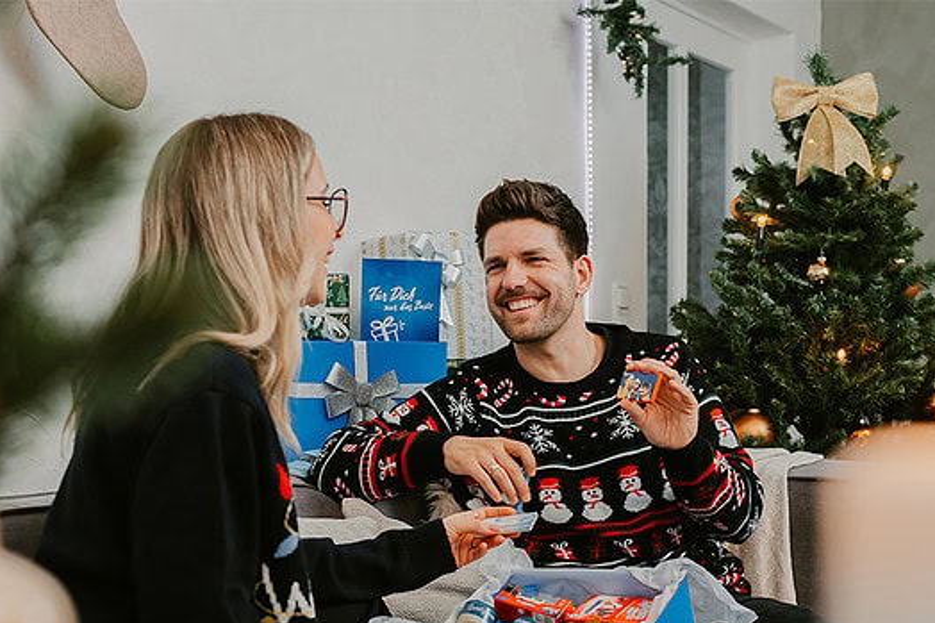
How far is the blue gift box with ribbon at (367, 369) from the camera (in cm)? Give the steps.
Edge pixels: (297, 376), (444, 375)
Actual size ≈ 26.9 cm
Size in the image = √((444 − 297)² + (376 − 375)²) = 147 px
Focal length ≈ 1310 px
Distance from the camera = focal length × actual size ÷ size in the image = 1310 × 26.9 ÷ 147 = 239.7 cm
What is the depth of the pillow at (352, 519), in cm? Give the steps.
Edge pixels: (298, 518), (410, 526)
Actual size ≈ 16.6 cm
Size in the image = √((410 − 298)² + (526 − 518)²) = 112 px
Distance from the camera = focal length × actual size ÷ size in the image = 1310 × 16.6 ÷ 112 = 194.2 cm
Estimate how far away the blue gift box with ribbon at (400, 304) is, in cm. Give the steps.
Edge pixels: (358, 299), (441, 299)
Actual size ≈ 16.4 cm
Size in the image = 441 − 358 = 83 px
Distance from the camera = focal length × actual size ÷ size in the image = 1310 × 16.4 ÷ 83 = 258.8 cm
